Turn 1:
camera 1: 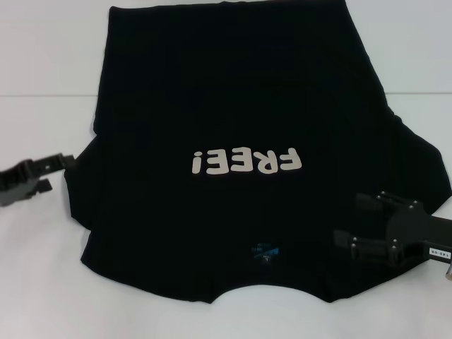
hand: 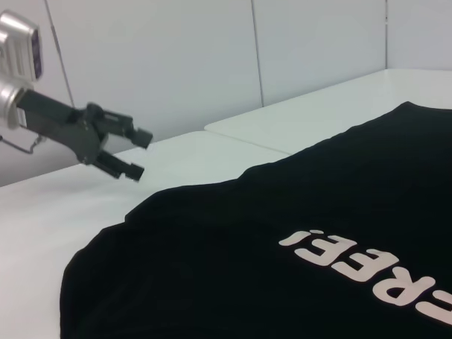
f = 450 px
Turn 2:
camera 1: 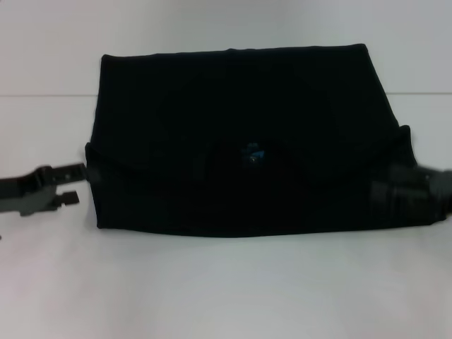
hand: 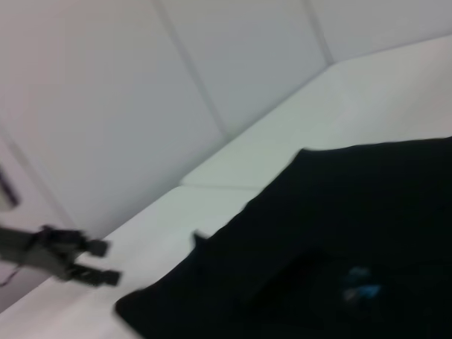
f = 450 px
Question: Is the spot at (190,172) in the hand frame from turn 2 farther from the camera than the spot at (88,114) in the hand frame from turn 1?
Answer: Yep.

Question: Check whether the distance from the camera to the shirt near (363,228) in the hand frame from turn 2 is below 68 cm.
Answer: Yep.

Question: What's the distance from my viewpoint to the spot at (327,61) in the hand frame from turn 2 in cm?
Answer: 123.5 cm.

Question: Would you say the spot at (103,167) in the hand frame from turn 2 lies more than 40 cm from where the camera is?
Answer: Yep.

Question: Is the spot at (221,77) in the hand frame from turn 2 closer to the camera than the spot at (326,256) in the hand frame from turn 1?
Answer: Nope.

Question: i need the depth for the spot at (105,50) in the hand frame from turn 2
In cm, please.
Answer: 93.0 cm.

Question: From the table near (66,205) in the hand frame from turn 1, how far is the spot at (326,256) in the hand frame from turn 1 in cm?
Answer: 38.7 cm.

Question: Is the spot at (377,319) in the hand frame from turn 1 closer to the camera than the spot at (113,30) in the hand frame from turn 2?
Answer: Yep.

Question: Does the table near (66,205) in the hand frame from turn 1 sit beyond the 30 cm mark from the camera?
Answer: Yep.

